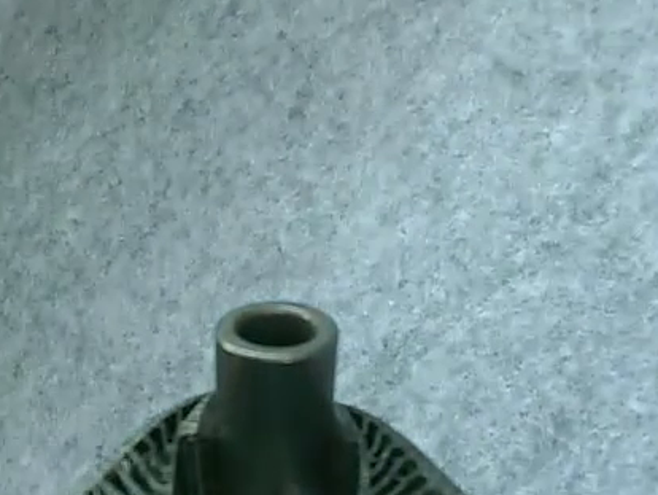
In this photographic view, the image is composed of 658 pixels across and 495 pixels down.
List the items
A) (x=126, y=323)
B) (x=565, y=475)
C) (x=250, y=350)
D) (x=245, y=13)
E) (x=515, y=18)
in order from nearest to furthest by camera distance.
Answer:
(x=250, y=350) → (x=565, y=475) → (x=515, y=18) → (x=126, y=323) → (x=245, y=13)

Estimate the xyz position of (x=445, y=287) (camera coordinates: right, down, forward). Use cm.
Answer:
(3.4, 1.1, 20.7)

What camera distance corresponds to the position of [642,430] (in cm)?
17.2

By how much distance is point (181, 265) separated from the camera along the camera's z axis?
0.821ft

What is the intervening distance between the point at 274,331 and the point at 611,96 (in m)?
0.14

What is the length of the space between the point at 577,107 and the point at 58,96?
0.717 ft

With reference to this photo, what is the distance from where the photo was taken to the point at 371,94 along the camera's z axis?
0.24 m

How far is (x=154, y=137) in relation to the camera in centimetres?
28.1

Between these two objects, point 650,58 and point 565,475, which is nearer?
point 565,475

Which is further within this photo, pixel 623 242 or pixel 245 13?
pixel 245 13

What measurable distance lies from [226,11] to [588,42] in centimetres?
14.2

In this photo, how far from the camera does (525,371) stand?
0.19 m

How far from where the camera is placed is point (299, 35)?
0.27 meters

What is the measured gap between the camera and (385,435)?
0.362 ft

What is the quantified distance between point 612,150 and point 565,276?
0.126ft

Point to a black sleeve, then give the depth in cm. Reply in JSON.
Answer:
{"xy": [272, 416], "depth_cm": 10.1}

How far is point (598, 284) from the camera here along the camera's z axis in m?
0.19

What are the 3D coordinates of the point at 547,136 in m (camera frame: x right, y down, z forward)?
(0.063, -0.032, 0.211)
